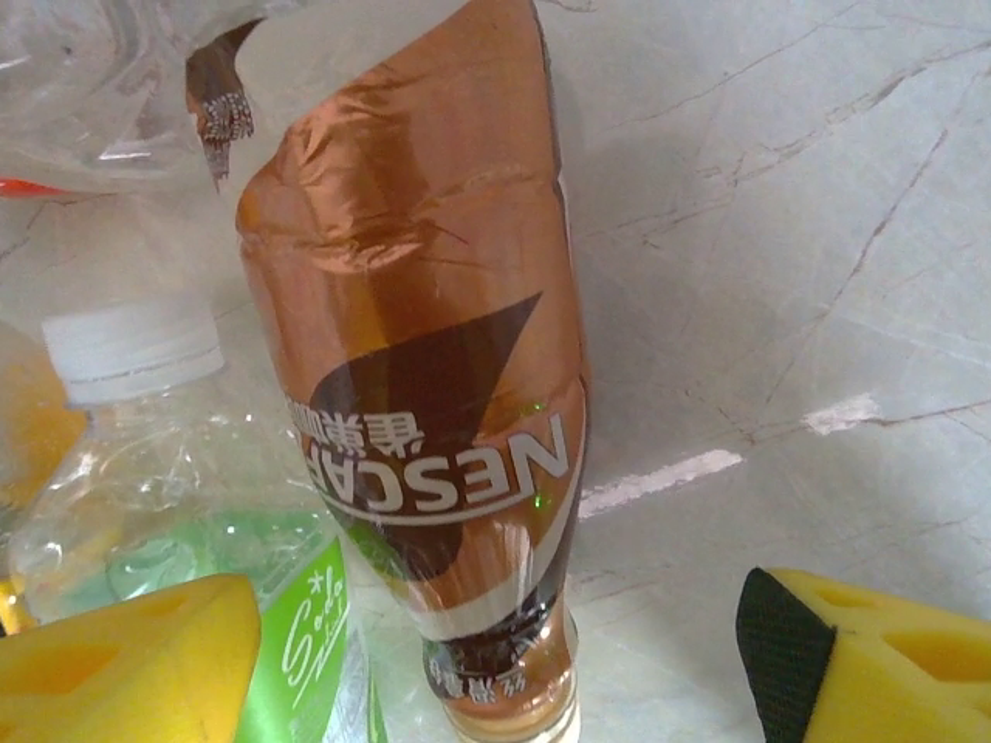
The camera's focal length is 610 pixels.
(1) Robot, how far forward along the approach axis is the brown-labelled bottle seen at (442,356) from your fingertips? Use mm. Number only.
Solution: 11
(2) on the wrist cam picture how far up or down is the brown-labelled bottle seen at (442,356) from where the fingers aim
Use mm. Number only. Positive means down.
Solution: -36
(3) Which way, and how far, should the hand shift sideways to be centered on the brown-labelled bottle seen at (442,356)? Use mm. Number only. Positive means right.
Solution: -8
